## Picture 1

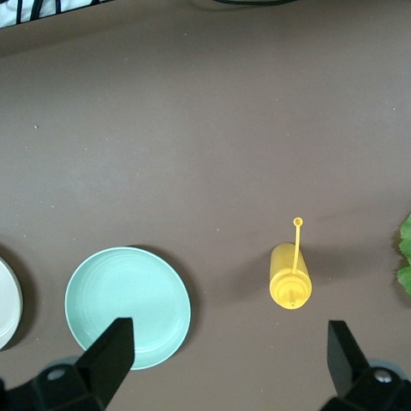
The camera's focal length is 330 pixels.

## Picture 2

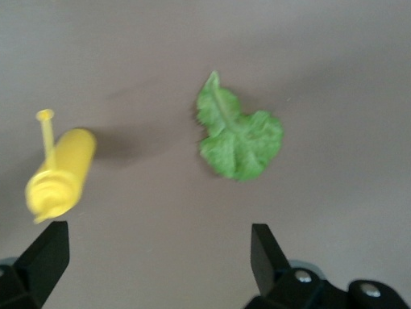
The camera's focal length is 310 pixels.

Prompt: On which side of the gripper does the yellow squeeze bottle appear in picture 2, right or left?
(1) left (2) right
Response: (1) left

